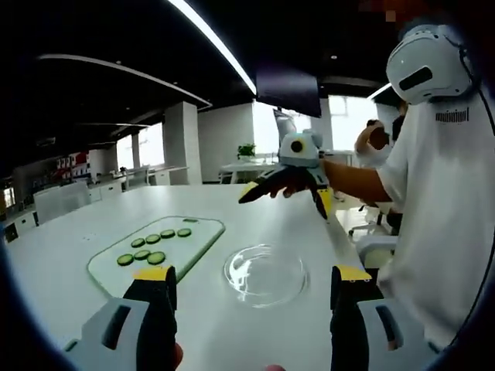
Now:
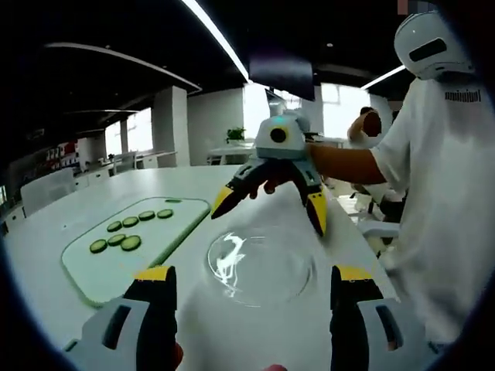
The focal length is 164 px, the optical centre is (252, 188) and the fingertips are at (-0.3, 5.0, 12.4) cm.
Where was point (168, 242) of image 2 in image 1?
[190, 257]
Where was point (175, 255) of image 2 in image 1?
[196, 268]
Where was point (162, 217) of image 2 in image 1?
[182, 235]
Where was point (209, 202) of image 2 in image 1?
[224, 223]
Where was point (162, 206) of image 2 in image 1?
[180, 225]
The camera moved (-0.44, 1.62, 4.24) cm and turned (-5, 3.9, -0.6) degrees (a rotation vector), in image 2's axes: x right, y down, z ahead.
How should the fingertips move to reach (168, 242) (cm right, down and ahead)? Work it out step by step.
Same point in image 1: (190, 257)
Lens distortion: too large to triangulate
Depth by eye ≈ 18.4 cm
Right of the camera ≈ -10.8 cm
Down from the camera ≈ 7.0 cm
From the fingertips = (right, down, depth) − fingertips = (-10.8, 7.0, 18.4) − (-0.3, 5.0, 12.4) = (-10.5, 2.0, 6.0) cm
Between the fingers? no
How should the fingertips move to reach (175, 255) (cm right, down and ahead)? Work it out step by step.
Same point in image 1: (196, 268)
Lens distortion: too large to triangulate
Depth by eye ≈ 16.8 cm
Right of the camera ≈ -9.1 cm
Down from the camera ≈ 8.0 cm
From the fingertips = (right, down, depth) − fingertips = (-9.1, 8.0, 16.8) − (-0.3, 5.0, 12.4) = (-8.8, 3.0, 4.4) cm
Between the fingers? no
